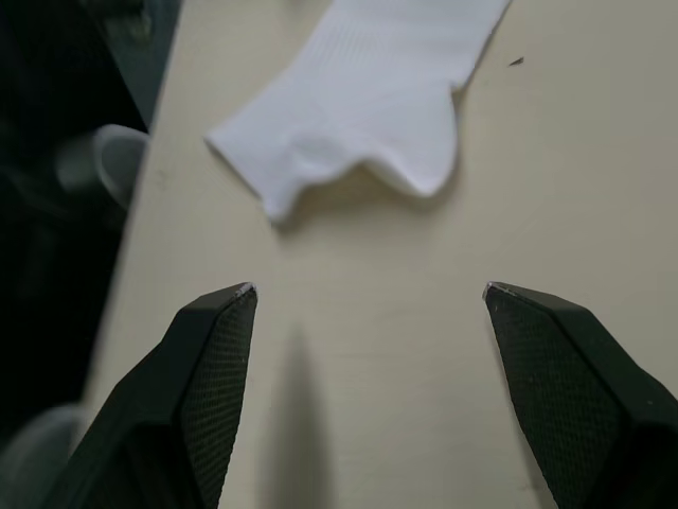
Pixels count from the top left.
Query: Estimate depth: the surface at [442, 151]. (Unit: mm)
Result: 148 mm.
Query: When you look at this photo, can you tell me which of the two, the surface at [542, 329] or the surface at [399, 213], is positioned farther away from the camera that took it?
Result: The surface at [399, 213].
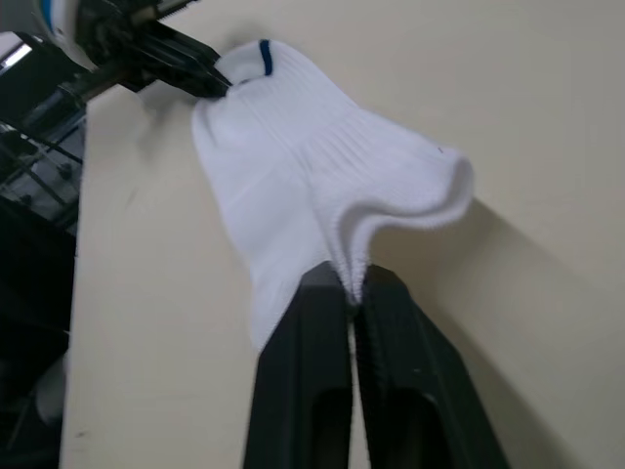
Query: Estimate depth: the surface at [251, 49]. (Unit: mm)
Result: 226 mm.
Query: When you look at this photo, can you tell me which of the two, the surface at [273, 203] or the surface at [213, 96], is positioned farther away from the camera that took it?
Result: The surface at [213, 96].
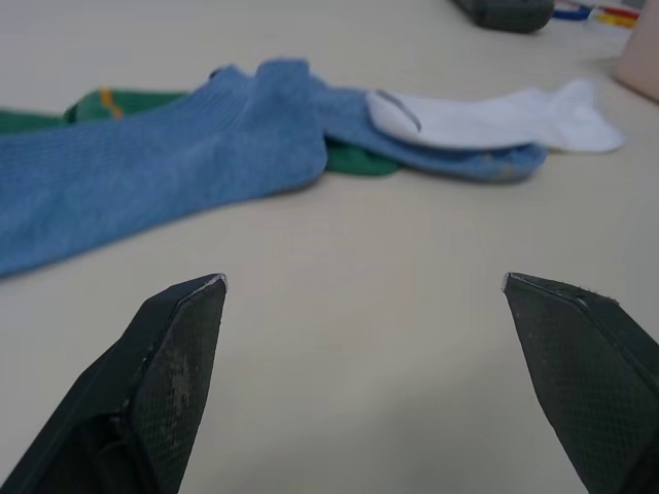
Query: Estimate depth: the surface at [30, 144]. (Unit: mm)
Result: 196 mm.
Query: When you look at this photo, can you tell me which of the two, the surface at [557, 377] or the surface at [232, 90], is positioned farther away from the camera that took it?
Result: The surface at [232, 90].
